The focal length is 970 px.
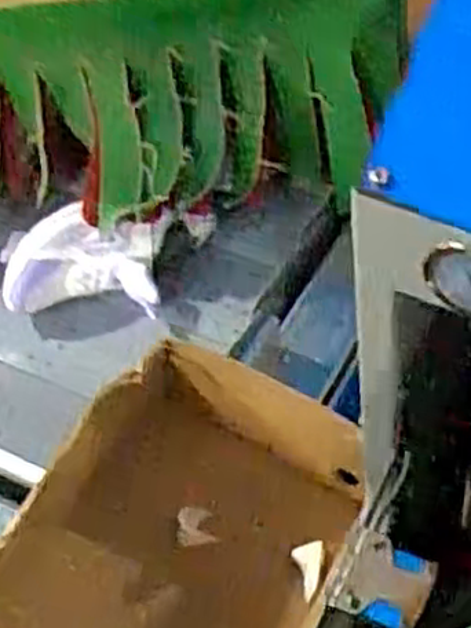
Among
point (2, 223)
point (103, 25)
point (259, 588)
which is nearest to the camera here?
point (259, 588)

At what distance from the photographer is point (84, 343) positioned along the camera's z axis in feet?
3.67

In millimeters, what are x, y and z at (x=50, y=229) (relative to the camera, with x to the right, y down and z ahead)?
(-209, -96, 1126)

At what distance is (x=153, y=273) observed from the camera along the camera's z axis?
112.7 cm

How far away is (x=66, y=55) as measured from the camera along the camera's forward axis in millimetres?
1070

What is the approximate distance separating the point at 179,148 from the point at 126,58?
11.3 cm

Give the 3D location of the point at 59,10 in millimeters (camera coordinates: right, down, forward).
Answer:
(-184, -321, 1046)

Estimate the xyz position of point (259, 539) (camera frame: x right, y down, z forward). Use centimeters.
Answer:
(2.3, 21.1, 90.3)

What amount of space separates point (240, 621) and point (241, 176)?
0.51 metres

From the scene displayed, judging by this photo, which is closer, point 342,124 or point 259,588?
point 259,588

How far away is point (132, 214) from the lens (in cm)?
112.2

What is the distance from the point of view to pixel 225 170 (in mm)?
1139

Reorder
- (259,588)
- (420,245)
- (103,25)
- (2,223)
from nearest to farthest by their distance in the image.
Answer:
(420,245), (259,588), (103,25), (2,223)

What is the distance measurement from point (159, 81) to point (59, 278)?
251 mm

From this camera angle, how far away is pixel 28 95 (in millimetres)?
1104

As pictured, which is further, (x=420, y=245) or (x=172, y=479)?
(x=172, y=479)

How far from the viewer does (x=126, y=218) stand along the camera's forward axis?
1.13m

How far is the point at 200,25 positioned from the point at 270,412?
451 millimetres

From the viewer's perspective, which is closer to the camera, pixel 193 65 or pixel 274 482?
pixel 274 482

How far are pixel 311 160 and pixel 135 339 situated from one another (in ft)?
0.96

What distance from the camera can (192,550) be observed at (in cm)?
90.9

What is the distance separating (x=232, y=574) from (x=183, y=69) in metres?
0.56

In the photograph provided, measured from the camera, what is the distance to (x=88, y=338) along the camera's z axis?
112.0 cm
